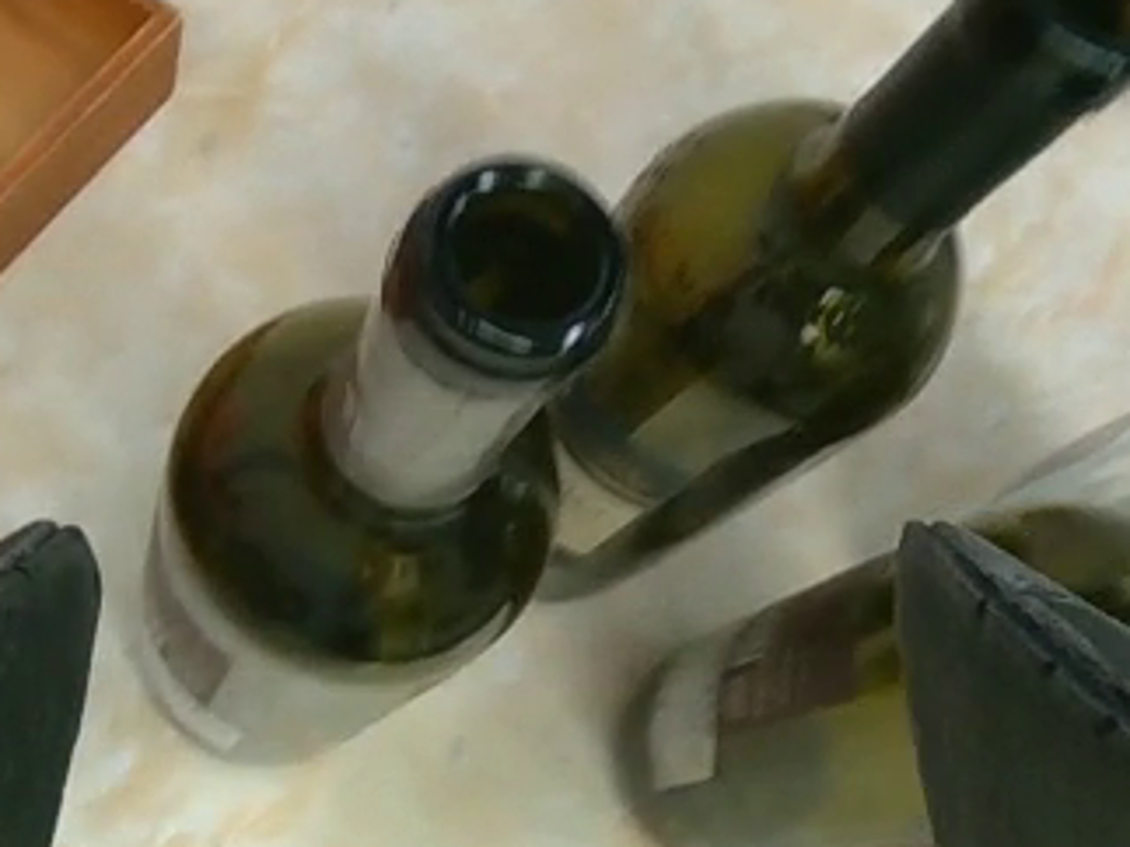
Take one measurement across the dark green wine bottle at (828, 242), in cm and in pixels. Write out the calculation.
Physical size ≈ 6.6 cm
Edge pixels: (744, 110), (919, 384)
Apparent size = √((919 − 744)² + (384 − 110)²) = 325 px
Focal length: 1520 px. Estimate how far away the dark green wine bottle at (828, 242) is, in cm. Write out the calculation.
Distance = focal length × physical size ÷ apparent size = 1520 × 6.6 ÷ 325 = 30.9 cm
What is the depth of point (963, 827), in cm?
12.8
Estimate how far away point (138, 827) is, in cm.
42.3
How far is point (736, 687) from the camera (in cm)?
37.7
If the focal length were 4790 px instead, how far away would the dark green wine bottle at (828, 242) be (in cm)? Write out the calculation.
Distance = focal length × physical size ÷ apparent size = 4790 × 6.6 ÷ 325 = 97.3 cm
